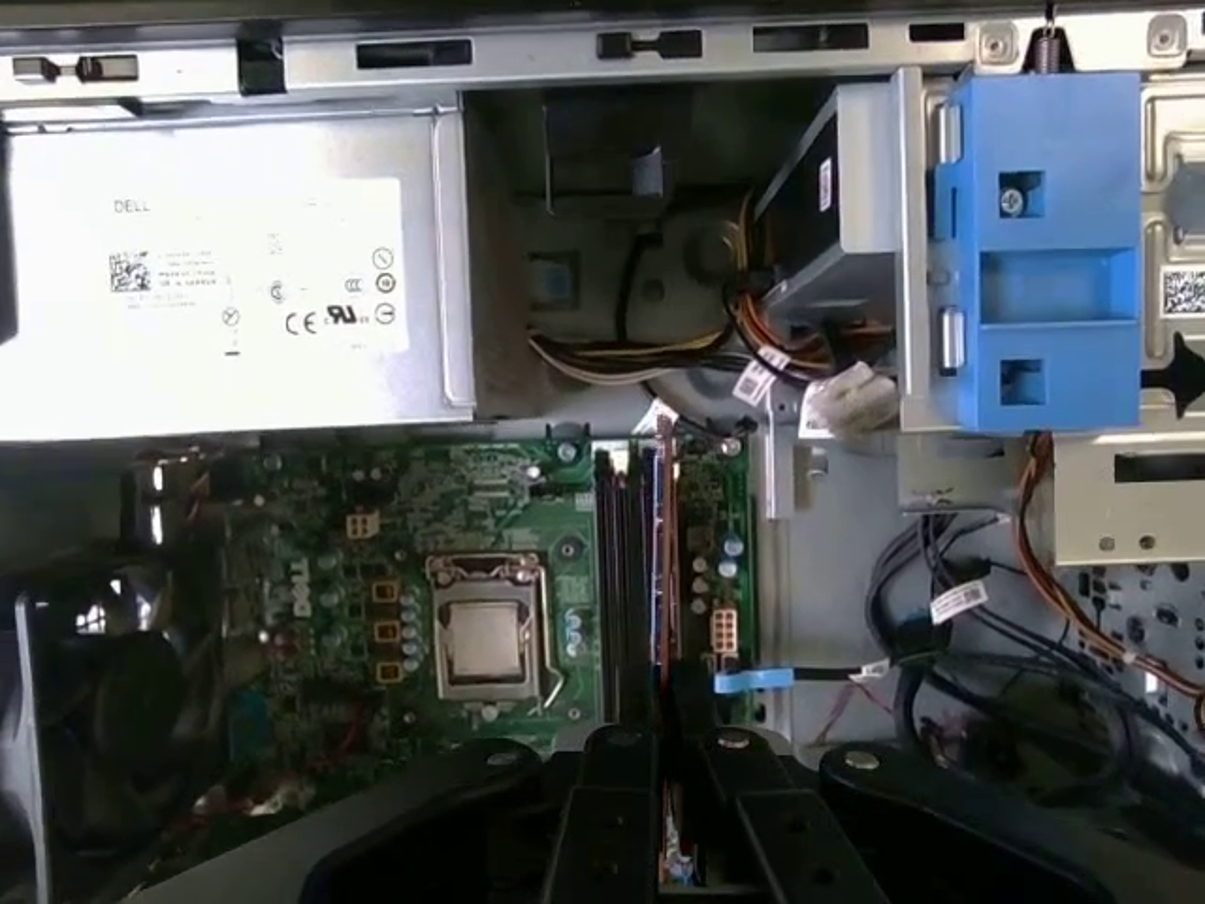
(1) which direction does the blue drive bracket at (x=1036, y=274) have to move sideways to be centered in the pic?
Solution: Left.
(2) Is the processor socket at (x=486, y=594) wider than what fits between fingers that open to 11 cm?
Solution: No.
(3) To move the blue drive bracket at (x=1036, y=274) onto the spot where the processor socket at (x=486, y=594) is, which way and how far in camera left/right, up/down and forward/back?
Solution: Left 15.5 cm; down 10.4 cm; forward 15.3 cm.
